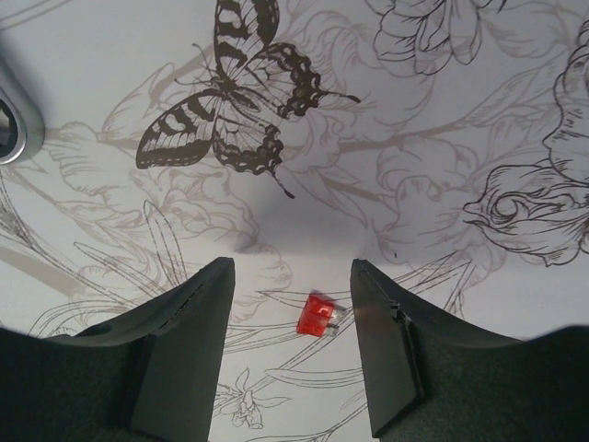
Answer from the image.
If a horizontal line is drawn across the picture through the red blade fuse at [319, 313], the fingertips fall above it.
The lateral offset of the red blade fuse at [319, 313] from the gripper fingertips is 1.6cm to the right.
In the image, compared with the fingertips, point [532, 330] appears lower.
